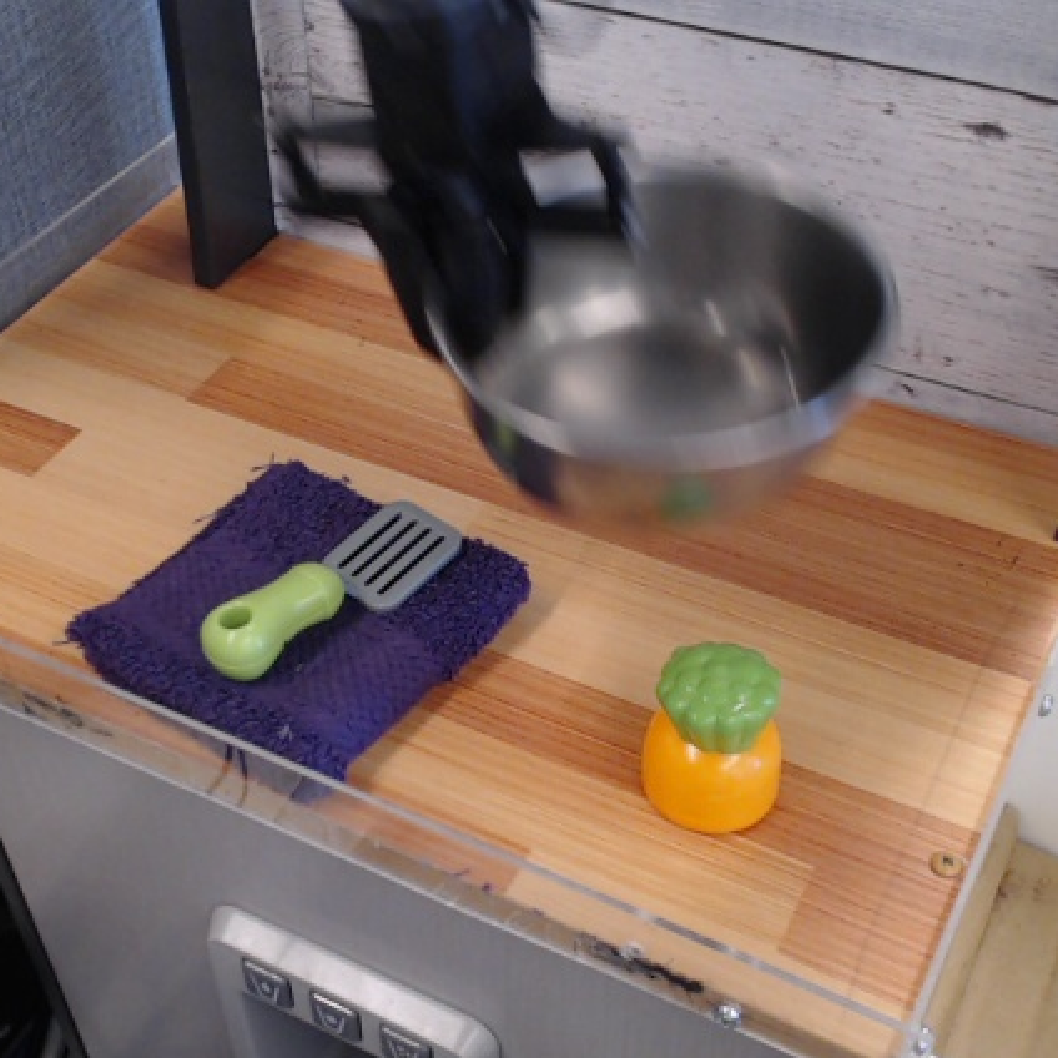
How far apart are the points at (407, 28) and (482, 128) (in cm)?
3.3
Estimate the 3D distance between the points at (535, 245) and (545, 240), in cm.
0.4
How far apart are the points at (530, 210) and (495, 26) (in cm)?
4.7
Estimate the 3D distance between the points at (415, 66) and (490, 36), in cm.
2.3
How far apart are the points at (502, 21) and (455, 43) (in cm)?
2.7
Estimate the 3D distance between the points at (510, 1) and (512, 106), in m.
0.026
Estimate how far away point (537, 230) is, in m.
0.400
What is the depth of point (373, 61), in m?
0.379
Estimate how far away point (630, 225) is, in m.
0.396
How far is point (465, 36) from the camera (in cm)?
37.1
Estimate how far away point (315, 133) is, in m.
0.414
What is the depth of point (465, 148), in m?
0.386
